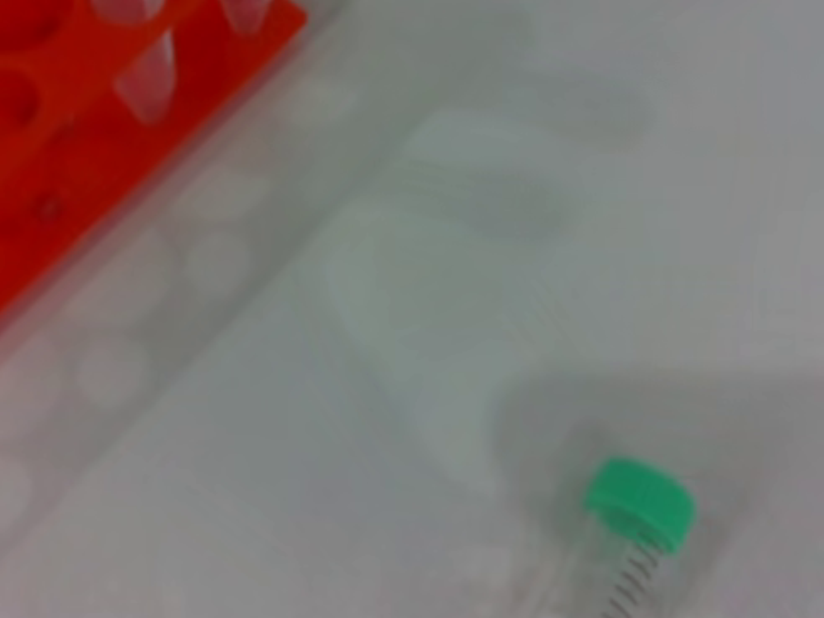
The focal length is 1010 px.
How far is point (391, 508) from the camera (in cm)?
24.1
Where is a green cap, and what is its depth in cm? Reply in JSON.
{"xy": [635, 498], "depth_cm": 22.9}
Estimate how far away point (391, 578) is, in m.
0.234
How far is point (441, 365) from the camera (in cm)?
25.6
